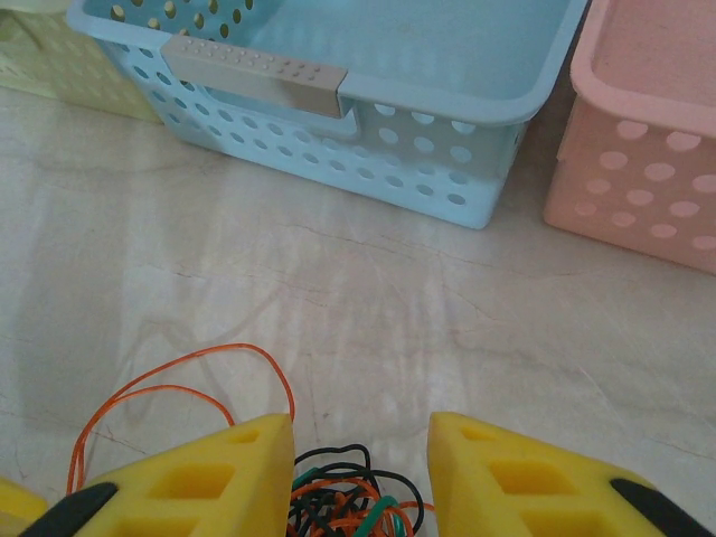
The 3D distance between the blue basket at [448, 168] and the pink basket at [649, 190] comes to seventy-one millimetres.
Measured from the camera, the pink basket at [649, 190] is one hundred fifty-four millimetres away.
Looking through the camera, point [233, 79] is about one hundred sixty-five millimetres away.
